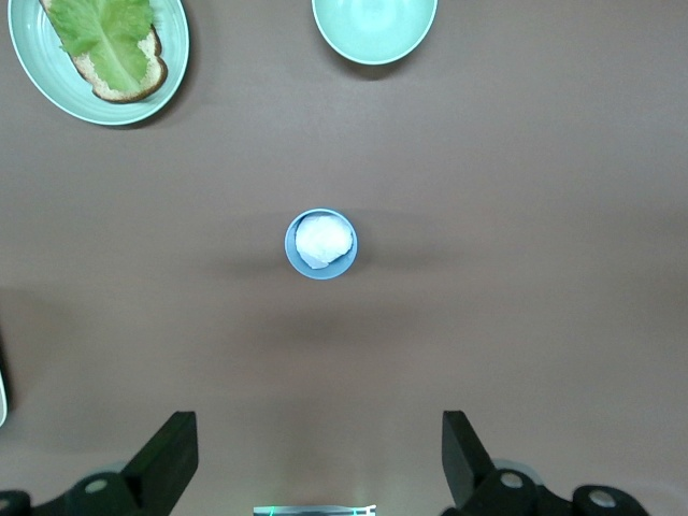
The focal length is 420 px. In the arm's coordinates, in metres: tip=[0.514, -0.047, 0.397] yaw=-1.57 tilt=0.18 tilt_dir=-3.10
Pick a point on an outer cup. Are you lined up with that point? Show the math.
Outer cup: at (338, 268)
Spot straight below the gripper: (336, 238)
Error right in the image ≈ 0.002 m
Error up in the image ≈ -0.031 m
Image right, in the arm's axes = (cos(yaw), sin(yaw)) = (cos(-1.57), sin(-1.57)) = (0.001, -1.000)
Image up, in the arm's axes = (-sin(yaw), cos(yaw)) = (1.000, 0.001)
Move = error right × image right + error up × image up = 0.002 × (0.001, -1.000) + (-0.031) × (1.000, 0.001) = (-0.031, -0.002) m
New position = tip + move = (0.514, -0.047) + (-0.031, -0.002) = (0.483, -0.049) m
Distance to move = √((-0.031)² + (-0.002)²) = 0.031 m
Lined up (within 0.02 m)? 0.031 ≥ 0.02, so no
